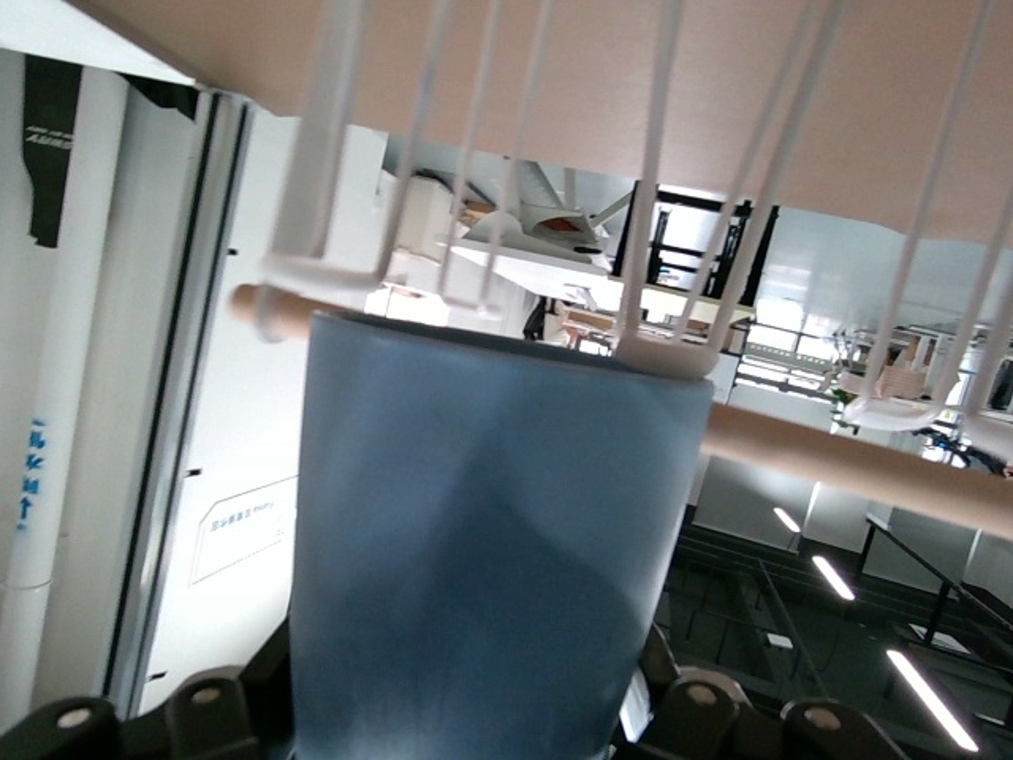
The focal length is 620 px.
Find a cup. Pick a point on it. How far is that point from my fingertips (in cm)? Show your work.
Where the fingertips would meet: at (473, 618), depth ≈ 16.4 cm
Cup: at (491, 553), depth ≈ 8.9 cm
Forward = object depth - fingertip depth = 8.9 - 16.4 = -7.5 cm
Right of the fingertips ≈ 0.7 cm
Down from the fingertips ≈ -3.8 cm
Total distance = √(forward² + right² + down²) = √((-7.5)² + 0.7² + (-3.8)²) = 8.4 cm
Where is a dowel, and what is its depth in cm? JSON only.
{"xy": [857, 461], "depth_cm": 14.6}
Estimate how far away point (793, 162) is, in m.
0.421
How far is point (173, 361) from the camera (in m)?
0.660
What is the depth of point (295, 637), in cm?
10.7
